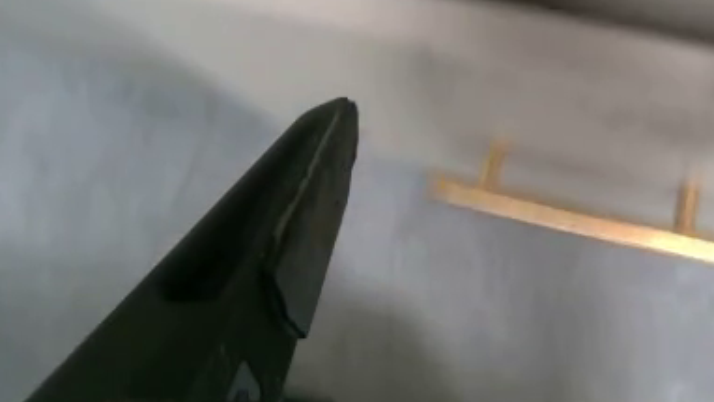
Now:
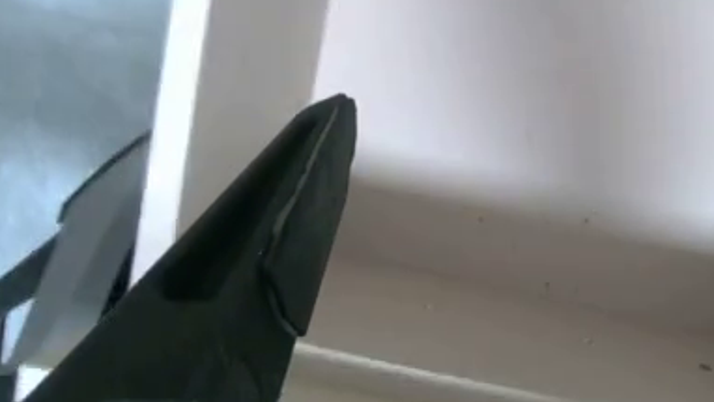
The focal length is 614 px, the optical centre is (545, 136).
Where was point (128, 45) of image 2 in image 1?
[72, 286]
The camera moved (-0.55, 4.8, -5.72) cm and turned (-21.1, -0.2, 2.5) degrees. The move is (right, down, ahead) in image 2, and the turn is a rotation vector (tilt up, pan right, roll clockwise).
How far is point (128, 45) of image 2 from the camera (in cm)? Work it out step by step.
In image 1: (72, 286)
Lens distortion: small
Corrected for the turn = (72, 286) rotated by (21.1, 0.2, -2.5) degrees = (90, 76)
Disparity in x = 90 - 128 = -38 px
Pixels from centre = 90 - 545 = -455 px
Depth = (focal length * move right - pixels from centre * move ahead) / disparity = (614 * (-0.55) - (-455) * (-5.72)) / (-38) = (-337.7 - 2602.6) / (-38) = -2940.3 / (-38) = 77.4 cm
